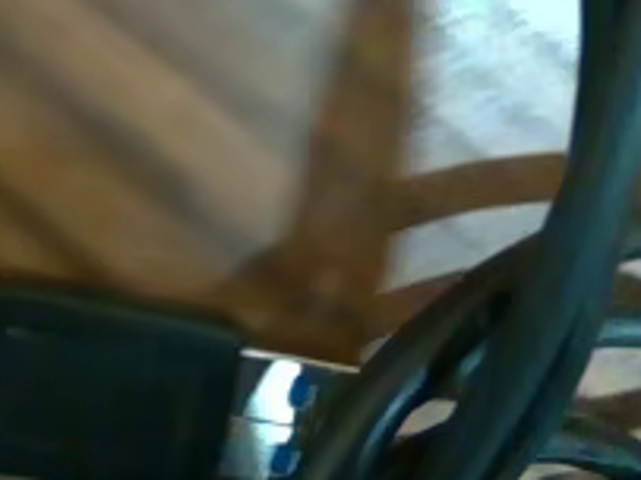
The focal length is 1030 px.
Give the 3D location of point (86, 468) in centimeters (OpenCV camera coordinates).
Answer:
(-2.0, 1.9, 8.6)

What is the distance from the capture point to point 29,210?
0.09 metres

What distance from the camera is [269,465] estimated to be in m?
0.09

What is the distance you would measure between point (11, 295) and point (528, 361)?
4.2 cm

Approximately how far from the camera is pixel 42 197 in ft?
0.28

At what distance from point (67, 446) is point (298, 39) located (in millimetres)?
39

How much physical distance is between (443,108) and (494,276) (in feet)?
0.05

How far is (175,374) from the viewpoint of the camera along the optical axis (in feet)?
0.28

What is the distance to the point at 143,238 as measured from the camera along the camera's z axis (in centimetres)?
8.8

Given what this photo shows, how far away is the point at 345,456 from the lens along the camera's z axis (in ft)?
0.27

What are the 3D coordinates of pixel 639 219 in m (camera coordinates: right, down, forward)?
(0.028, -0.002, 0.090)

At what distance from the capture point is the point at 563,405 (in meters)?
0.08

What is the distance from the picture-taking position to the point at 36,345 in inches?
3.30

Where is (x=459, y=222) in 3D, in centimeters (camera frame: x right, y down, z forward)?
(1.2, -0.1, 9.2)

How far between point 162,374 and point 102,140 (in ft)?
0.07

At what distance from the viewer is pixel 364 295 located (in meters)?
0.09
